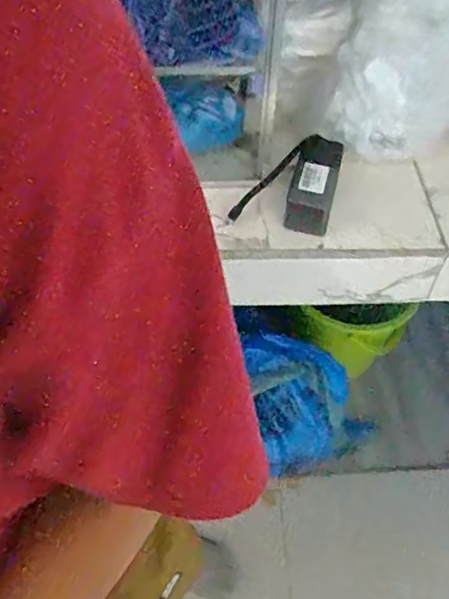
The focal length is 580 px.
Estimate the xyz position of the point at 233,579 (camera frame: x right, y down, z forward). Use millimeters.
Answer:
(21, 579, 1227)

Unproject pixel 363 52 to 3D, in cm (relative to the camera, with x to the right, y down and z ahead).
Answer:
(16.6, -29.4, 66.5)

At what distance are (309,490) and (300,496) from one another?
0.03 metres

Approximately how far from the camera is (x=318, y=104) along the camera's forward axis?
2.465 ft

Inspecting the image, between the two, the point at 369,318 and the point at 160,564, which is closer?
the point at 160,564

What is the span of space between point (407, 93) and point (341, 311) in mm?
654

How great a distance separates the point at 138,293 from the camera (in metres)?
0.24

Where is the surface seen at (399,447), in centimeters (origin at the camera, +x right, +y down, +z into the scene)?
(42.5, 35.8, 139.2)

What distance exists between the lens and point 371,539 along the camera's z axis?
51.96 inches

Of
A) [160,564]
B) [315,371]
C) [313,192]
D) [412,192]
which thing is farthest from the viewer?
[315,371]

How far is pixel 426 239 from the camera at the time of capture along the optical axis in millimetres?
693

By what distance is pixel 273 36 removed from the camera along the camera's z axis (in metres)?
0.60

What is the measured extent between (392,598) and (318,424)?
43.5 cm

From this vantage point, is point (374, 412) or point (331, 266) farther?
point (374, 412)

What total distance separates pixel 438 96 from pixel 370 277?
231 mm

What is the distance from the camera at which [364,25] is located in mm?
675

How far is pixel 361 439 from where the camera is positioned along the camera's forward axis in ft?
4.60

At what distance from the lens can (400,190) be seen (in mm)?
746

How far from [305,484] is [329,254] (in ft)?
2.77

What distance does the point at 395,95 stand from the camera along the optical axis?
671 millimetres

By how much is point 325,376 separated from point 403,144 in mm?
577

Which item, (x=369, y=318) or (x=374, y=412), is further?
(x=374, y=412)

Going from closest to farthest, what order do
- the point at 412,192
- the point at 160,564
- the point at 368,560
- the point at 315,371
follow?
the point at 160,564, the point at 412,192, the point at 315,371, the point at 368,560
